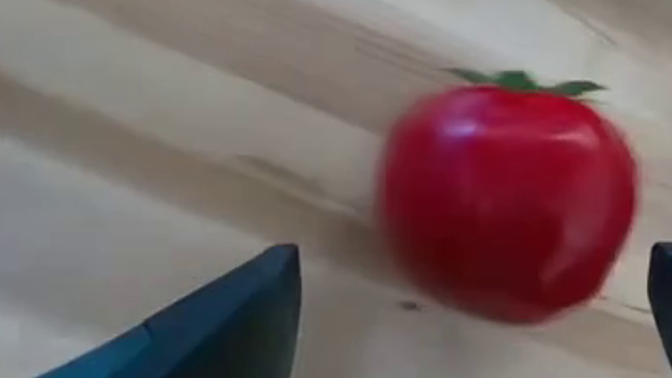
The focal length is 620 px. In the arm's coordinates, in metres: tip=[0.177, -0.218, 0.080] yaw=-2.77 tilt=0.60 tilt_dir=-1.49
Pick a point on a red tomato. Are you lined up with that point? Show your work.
Red tomato: at (510, 197)
Spot straight below the gripper: (427, 278)
Gap right in the image ≈ 0.018 m
Gap up in the image ≈ 0.019 m
Image right, in the arm's axes = (cos(yaw), sin(yaw)) = (cos(-2.77), sin(-2.77)) = (-0.932, -0.363)
Image up, in the arm's axes = (-sin(yaw), cos(yaw)) = (0.363, -0.932)
Move = gap right × image right + gap up × image up = 0.018 × (-0.932, -0.363) + 0.019 × (0.363, -0.932) = (-0.010, -0.024) m
Target = tip + move = (0.177, -0.218) + (-0.010, -0.024) = (0.167, -0.242) m
Length of the move = √((-0.010)² + (-0.024)²) = 0.026 m
Lined up (within 0.02 m)? 0.026 ≥ 0.02, so no
